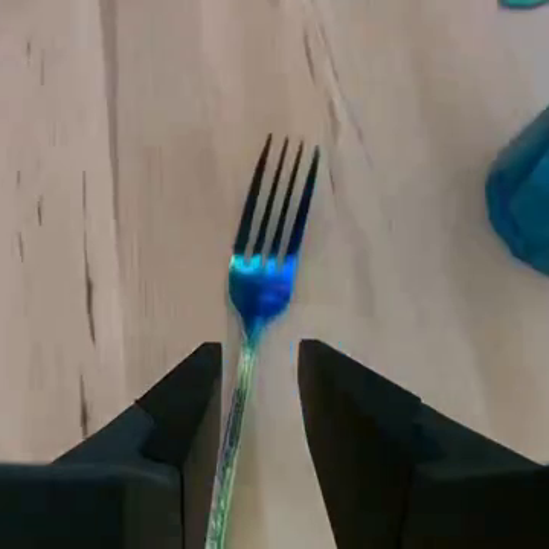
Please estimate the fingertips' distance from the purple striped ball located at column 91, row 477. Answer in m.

not in this picture

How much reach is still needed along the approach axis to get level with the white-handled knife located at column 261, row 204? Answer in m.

white-handled knife not visible

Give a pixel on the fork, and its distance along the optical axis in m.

column 266, row 252, 0.188 m

